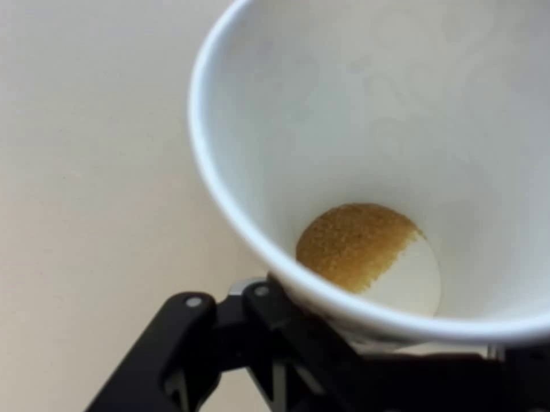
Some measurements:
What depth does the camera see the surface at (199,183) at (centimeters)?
About 26.6 centimeters
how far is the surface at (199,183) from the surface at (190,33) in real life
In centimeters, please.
About 9.1 centimeters
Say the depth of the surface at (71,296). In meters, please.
About 0.264 meters
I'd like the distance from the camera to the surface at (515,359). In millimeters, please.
About 83 millimeters
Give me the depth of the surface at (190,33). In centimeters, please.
About 25.6 centimeters
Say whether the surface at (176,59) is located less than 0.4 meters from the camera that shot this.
Yes
